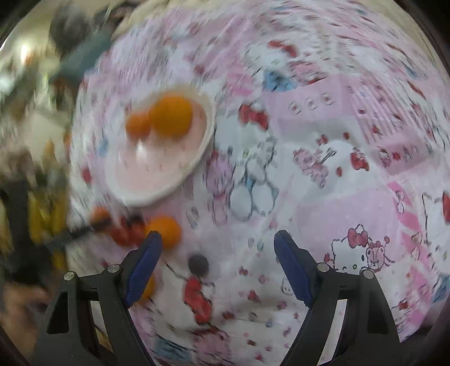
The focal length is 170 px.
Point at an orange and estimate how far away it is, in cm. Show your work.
Position in the image: (166, 225)
Edges: (152, 218), (178, 243)
Size in pixels = sqrt((178 - 152)^2 + (243 - 218)^2) = 36 px
Real size ≈ 3.9 cm
Depth = focal length * real size / size in pixels = 170 * 3.9 / 36 = 18.4 cm
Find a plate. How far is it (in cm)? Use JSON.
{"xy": [144, 172], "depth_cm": 24.3}
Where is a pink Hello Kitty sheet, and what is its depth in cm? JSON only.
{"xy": [330, 145], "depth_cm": 15.9}
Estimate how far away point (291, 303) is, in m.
0.124
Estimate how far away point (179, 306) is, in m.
0.154
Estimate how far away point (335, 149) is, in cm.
15.6
